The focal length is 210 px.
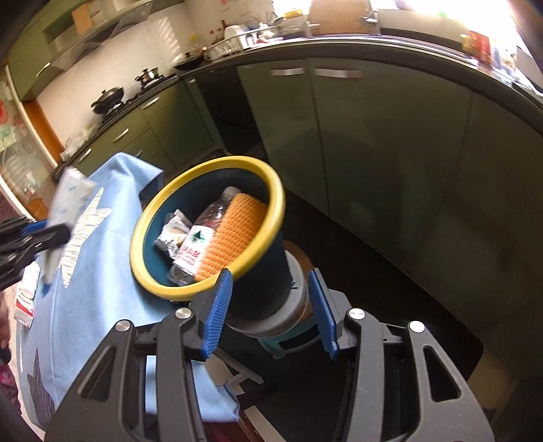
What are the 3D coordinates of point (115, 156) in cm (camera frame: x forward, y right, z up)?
(37.8, -36.2, 15.6)

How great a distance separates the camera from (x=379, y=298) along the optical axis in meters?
0.683

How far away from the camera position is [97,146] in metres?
1.078

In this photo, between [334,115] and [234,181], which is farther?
[334,115]

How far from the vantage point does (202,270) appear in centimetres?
25.9

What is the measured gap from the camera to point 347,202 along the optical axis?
720 millimetres

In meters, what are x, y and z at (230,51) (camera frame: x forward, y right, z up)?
(0.952, -0.235, 1.049)

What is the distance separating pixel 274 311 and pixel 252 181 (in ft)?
0.823

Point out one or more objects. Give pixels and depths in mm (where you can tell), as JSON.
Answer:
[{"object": "labelled plastic bottle", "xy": [197, 248], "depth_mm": 272}, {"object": "orange bumpy sponge", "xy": [231, 235], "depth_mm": 275}, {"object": "white packet", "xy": [25, 299]}]

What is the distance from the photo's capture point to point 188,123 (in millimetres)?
1452

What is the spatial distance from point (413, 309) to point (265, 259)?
2.343 ft

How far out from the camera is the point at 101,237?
0.718ft

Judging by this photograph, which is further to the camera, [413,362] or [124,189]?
[124,189]

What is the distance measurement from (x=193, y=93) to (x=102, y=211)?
4.444ft

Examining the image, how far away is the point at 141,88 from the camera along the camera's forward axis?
1.270 metres

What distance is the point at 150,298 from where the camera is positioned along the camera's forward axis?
21.2cm

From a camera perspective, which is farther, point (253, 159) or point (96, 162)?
point (96, 162)

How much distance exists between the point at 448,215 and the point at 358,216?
37.1 cm
